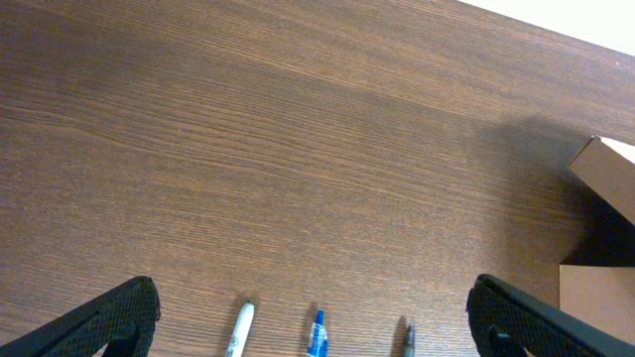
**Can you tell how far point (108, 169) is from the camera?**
Seen from the camera, point (108, 169) lies at a depth of 0.258 meters.

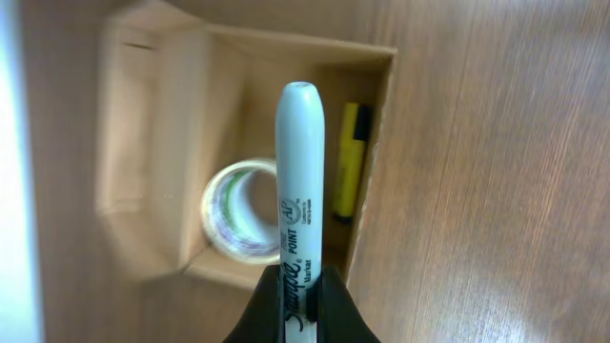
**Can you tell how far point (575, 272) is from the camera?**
Seen from the camera, point (575, 272) lies at a depth of 0.302 meters.

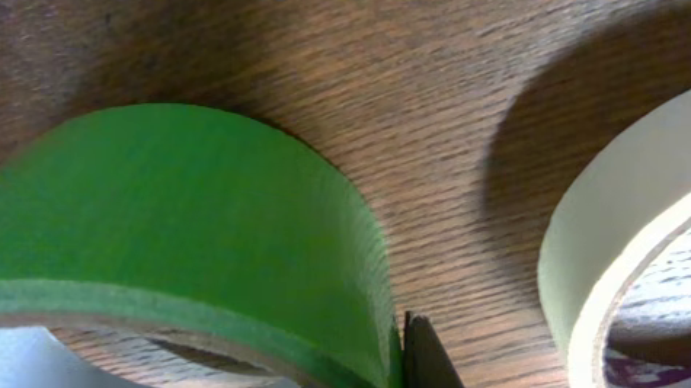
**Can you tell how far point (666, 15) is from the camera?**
Seen from the camera, point (666, 15) lies at a depth of 0.078 meters.

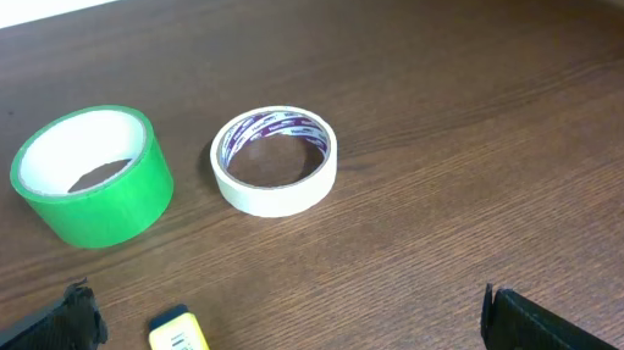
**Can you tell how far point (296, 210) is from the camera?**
Seen from the camera, point (296, 210) lies at a depth of 0.272 meters.

